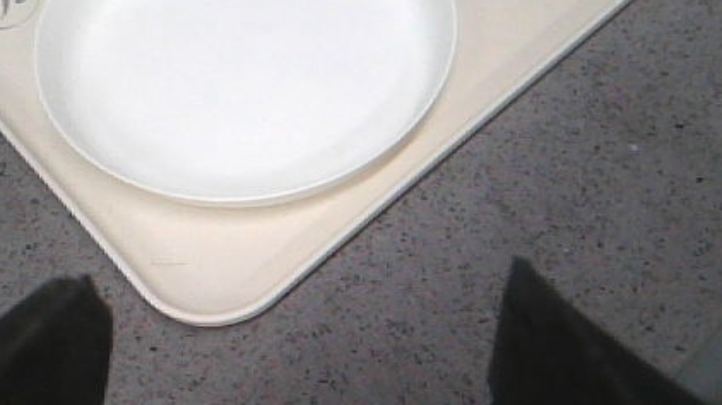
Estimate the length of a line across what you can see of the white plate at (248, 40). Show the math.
Actual span ≈ 18.0 cm
Edge pixels: (36, 44), (454, 44)
Span in pixels = 454 - 36 = 418 px
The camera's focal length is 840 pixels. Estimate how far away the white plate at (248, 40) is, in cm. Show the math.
Distance = focal length × actual span / span in pixels = 840 × 18.0 / 418 = 36.2 cm
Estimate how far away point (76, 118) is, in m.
0.352
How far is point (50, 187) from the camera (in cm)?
33.4
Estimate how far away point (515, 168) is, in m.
0.338
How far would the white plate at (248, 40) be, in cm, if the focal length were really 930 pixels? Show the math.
Distance = focal length × actual span / span in pixels = 930 × 18.0 / 418 = 40.0 cm
